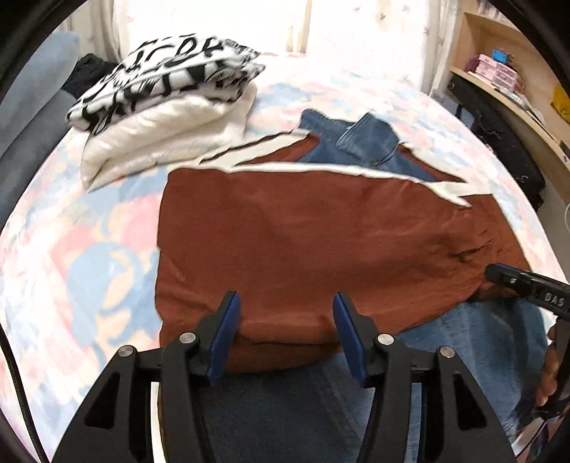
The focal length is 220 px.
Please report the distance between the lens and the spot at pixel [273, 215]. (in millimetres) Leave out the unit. 210
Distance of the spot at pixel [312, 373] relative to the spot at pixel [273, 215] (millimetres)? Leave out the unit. 143
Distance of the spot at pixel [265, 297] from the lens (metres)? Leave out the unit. 0.154
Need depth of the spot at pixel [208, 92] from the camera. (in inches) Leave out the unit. 9.0
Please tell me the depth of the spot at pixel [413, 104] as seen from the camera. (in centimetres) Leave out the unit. 54.5
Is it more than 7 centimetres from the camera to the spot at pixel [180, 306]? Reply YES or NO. YES
